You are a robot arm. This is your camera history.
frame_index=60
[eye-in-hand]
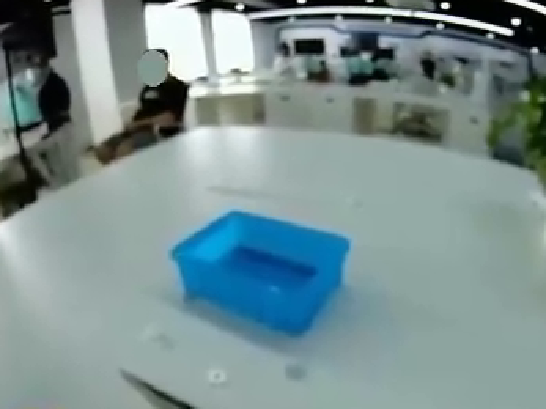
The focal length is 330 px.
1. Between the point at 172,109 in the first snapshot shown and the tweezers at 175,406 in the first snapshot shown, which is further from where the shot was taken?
The point at 172,109 in the first snapshot shown, I'd say.
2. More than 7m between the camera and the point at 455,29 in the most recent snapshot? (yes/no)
no
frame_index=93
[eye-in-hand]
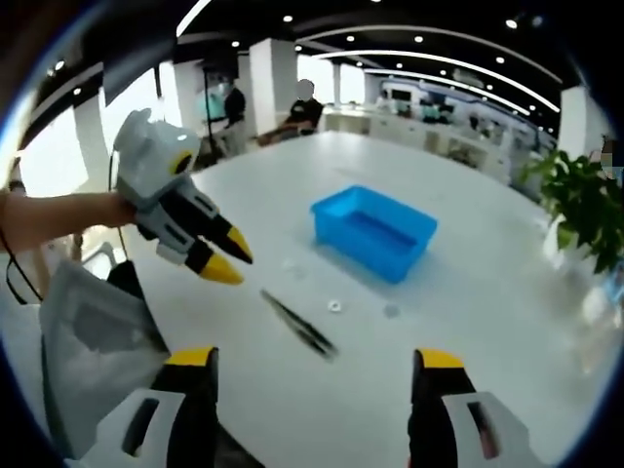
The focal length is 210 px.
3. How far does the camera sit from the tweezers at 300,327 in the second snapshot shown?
Roughly 0.22m.
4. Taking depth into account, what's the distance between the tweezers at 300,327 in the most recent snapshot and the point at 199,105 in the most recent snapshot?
2.03m or so.
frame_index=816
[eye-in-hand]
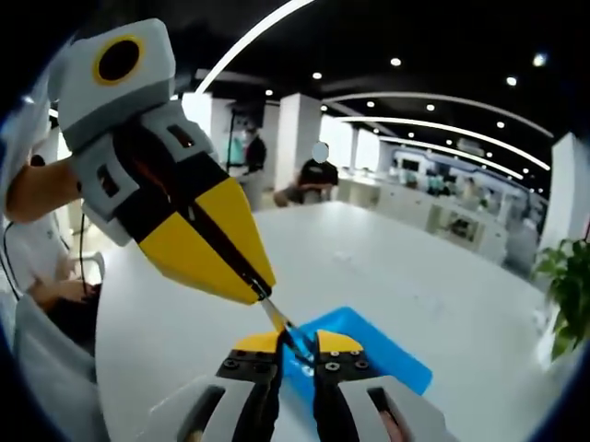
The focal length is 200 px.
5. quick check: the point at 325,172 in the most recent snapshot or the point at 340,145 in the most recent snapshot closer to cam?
The point at 325,172 in the most recent snapshot is closer to the camera.
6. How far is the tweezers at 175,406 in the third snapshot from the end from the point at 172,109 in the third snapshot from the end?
2.38m or so.
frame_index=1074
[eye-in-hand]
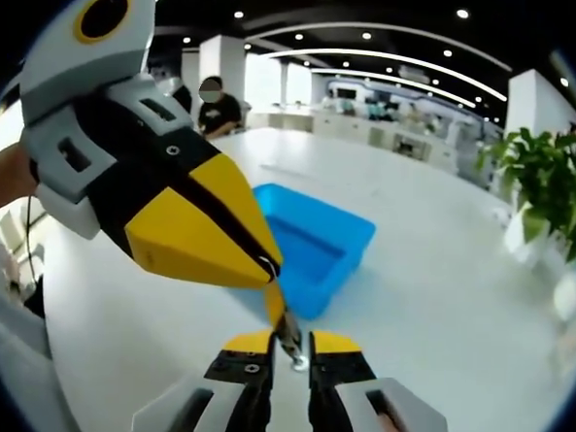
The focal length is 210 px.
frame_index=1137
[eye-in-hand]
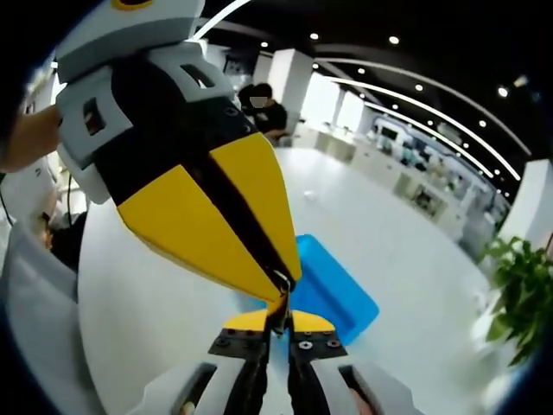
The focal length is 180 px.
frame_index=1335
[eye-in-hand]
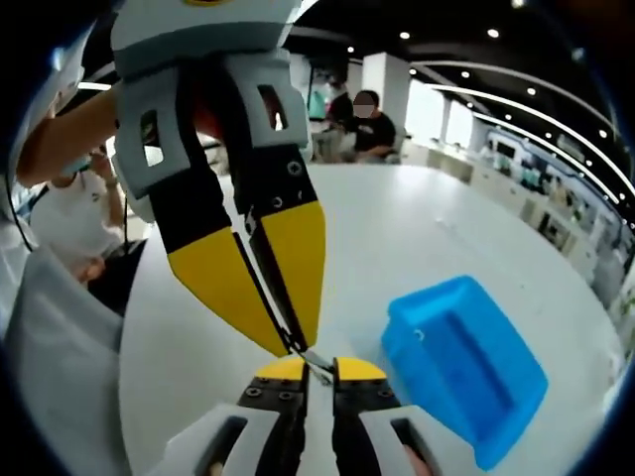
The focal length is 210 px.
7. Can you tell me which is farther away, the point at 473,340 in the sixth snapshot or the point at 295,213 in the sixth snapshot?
The point at 473,340 in the sixth snapshot.
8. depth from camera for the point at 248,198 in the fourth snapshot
Looks like 0.07m.
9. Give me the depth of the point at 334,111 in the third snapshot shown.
It's about 4.11m away.
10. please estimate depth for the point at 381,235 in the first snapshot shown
It's roughly 0.49m from the lens.
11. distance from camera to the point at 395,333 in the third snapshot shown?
About 0.28m.
